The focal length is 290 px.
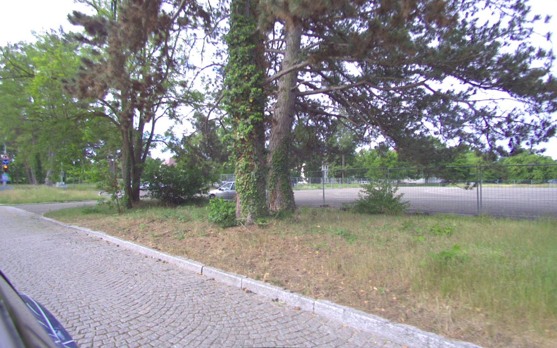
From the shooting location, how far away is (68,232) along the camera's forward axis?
9.52m

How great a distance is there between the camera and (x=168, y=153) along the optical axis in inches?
654

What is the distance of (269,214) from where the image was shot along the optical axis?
299 inches

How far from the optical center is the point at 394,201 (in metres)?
11.5

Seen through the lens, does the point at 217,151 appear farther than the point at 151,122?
Yes

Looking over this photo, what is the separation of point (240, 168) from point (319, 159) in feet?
33.3

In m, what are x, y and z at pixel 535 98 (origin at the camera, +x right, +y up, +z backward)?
(6.38, 1.76, -7.06)

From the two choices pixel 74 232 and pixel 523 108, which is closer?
pixel 523 108

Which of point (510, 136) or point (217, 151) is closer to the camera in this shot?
point (510, 136)

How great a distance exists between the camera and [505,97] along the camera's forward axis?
315 inches

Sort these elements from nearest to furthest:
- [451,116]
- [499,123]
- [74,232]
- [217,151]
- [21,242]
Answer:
1. [21,242]
2. [499,123]
3. [74,232]
4. [451,116]
5. [217,151]

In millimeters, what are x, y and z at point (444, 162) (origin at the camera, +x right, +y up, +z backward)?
(6454, 380, -10990)

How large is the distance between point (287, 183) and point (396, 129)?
6958mm

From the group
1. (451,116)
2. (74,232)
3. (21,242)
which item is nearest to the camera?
(21,242)

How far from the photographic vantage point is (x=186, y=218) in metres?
8.92

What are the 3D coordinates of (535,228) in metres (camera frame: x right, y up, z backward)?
(6.35, -1.30, -7.02)

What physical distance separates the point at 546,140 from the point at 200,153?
1283 cm

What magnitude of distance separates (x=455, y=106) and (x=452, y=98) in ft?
0.93

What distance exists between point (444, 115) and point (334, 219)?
19.7 ft

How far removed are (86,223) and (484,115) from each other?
12986 mm

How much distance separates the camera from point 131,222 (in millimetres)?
8792

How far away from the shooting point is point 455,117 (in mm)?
8851

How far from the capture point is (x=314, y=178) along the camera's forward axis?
54.1 ft
